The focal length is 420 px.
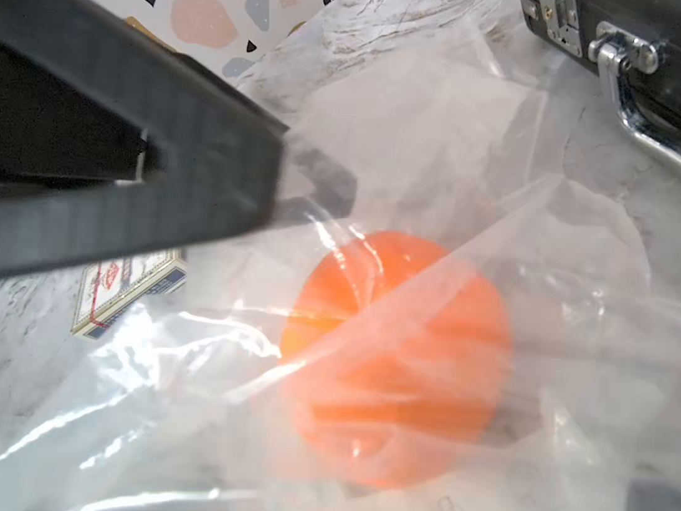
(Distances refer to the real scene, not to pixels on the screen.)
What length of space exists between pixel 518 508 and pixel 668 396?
2.43 inches

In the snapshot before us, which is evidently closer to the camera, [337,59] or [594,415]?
[594,415]

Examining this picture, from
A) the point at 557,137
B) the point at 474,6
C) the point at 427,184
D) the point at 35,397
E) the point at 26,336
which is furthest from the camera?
the point at 26,336

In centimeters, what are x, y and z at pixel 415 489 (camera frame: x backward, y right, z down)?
(-15.6, 2.9, 8.2)

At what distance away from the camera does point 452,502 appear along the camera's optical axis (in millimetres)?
147

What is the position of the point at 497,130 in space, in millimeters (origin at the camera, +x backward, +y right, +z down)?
(-219, 87, -65)

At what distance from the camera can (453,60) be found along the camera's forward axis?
0.886ft

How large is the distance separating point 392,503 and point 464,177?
0.484ft

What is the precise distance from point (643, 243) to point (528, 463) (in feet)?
0.300

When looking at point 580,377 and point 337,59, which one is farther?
point 337,59

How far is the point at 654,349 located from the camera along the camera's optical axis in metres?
0.129

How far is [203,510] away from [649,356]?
0.462ft

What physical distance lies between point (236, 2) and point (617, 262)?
47.6 cm

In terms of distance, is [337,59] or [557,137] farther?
[337,59]

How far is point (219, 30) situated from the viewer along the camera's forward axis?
499mm

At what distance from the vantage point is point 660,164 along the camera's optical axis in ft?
0.510

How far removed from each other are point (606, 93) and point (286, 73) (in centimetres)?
29.2

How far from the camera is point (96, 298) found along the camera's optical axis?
0.331 meters

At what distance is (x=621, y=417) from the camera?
0.127m

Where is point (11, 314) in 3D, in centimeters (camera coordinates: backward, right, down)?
(-44.2, -28.3, 4.8)

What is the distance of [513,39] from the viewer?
0.810 feet

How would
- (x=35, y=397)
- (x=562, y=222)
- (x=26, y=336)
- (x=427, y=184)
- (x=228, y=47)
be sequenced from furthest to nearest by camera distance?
(x=228, y=47), (x=26, y=336), (x=35, y=397), (x=427, y=184), (x=562, y=222)

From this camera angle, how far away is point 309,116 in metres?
0.335
